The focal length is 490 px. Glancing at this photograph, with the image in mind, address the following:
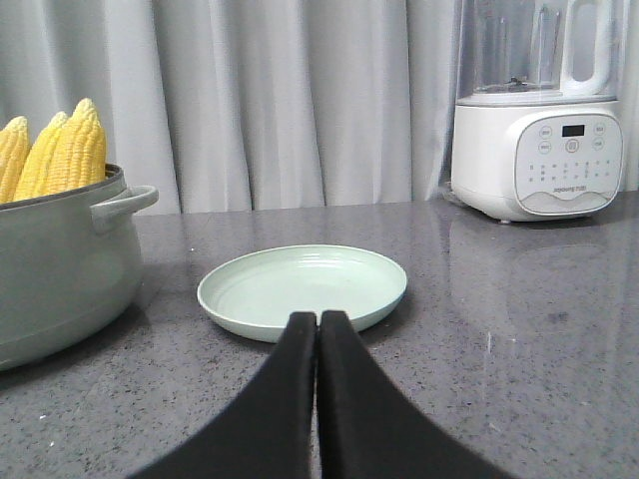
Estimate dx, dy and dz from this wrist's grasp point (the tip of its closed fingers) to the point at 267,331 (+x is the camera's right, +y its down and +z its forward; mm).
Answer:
(-41, 52, 265)

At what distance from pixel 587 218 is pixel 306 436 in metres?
0.756

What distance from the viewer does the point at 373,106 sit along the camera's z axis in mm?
834

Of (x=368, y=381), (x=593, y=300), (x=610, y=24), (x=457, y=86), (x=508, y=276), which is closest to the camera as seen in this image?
(x=368, y=381)

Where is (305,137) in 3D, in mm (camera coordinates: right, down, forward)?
(-25, -148, 831)

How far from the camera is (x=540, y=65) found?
2.311ft

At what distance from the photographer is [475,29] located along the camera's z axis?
0.758m

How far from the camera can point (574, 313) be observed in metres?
0.444

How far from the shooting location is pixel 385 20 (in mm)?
783

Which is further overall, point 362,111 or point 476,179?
point 362,111

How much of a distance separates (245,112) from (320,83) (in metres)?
0.134

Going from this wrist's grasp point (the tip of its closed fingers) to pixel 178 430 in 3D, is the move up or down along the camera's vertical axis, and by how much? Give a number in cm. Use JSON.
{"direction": "down", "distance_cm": 10.0}

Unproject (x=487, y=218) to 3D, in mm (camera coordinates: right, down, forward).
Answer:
(248, -11, 744)

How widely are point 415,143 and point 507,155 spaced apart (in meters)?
0.220

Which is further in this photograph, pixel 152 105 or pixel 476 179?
pixel 152 105

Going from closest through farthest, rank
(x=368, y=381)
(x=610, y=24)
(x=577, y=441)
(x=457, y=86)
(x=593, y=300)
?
(x=368, y=381), (x=577, y=441), (x=593, y=300), (x=610, y=24), (x=457, y=86)

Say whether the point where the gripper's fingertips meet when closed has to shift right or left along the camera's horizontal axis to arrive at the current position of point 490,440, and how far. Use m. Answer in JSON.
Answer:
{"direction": "right", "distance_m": 0.100}

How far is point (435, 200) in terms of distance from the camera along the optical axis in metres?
0.868

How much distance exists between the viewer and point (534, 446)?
291 mm

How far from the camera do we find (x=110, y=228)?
41.5cm

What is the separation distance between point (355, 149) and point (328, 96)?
0.100m

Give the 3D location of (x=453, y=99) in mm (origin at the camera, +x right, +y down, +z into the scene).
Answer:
(215, -205, 810)

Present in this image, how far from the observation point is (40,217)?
0.365m

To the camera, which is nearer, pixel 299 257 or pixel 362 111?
pixel 299 257

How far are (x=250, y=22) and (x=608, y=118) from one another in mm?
535

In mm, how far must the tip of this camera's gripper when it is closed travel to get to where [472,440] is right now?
222

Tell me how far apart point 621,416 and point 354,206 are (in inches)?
23.18
